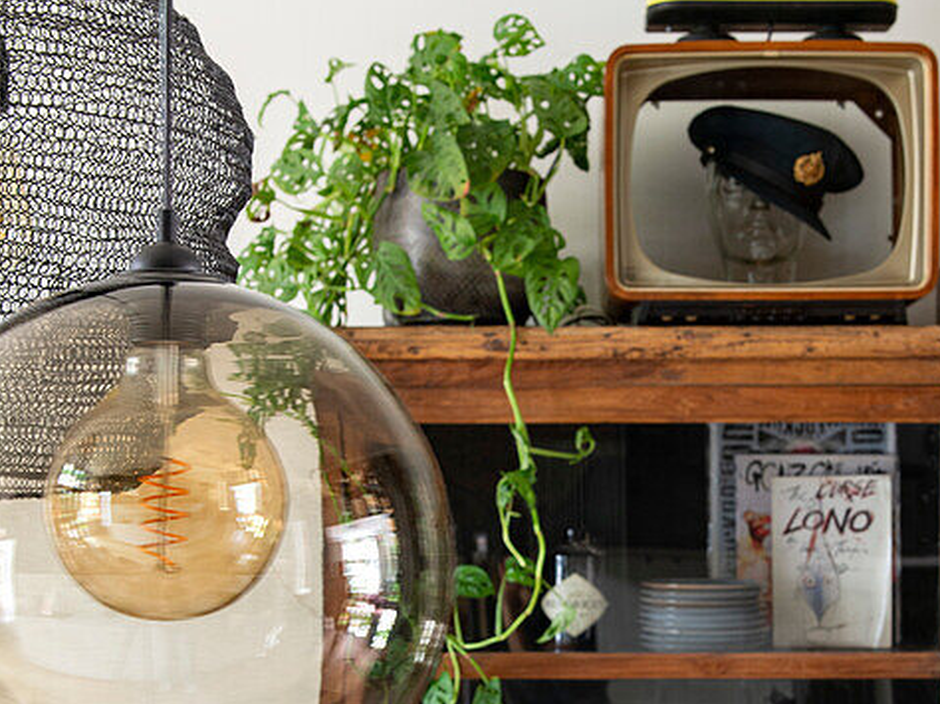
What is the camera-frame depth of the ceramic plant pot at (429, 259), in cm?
194.9
